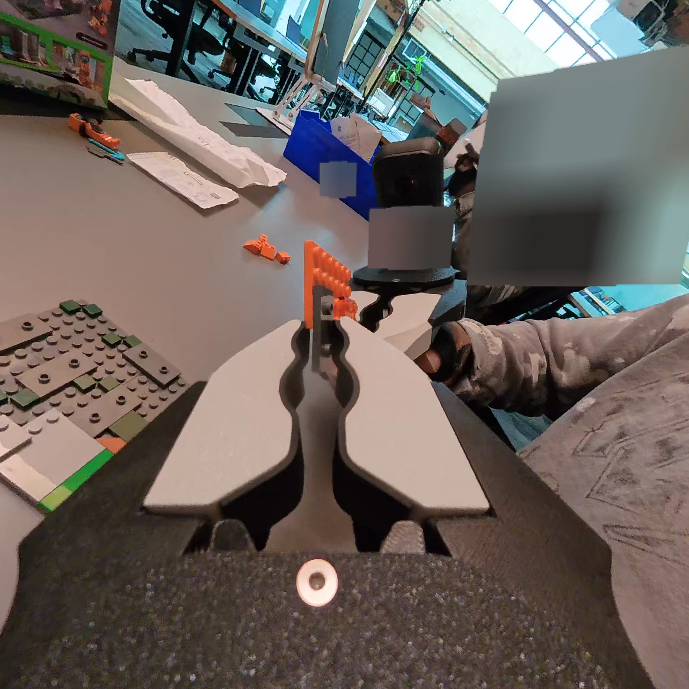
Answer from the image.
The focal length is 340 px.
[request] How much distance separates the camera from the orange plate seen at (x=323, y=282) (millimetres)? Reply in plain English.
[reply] The orange plate seen at (x=323, y=282) sits 130 mm from the camera.
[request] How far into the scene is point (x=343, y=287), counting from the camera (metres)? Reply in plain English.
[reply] Point (x=343, y=287) is at a depth of 0.153 m.
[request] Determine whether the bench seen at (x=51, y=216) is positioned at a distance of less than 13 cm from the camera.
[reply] no
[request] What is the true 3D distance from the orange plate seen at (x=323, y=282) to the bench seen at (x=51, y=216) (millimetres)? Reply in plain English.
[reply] Taking depth into account, the orange plate seen at (x=323, y=282) and the bench seen at (x=51, y=216) are 252 mm apart.
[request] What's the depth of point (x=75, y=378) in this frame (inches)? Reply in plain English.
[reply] Point (x=75, y=378) sits 6.8 in from the camera.
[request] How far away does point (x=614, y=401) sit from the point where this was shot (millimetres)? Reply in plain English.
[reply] The camera sees point (x=614, y=401) at a depth of 294 mm.
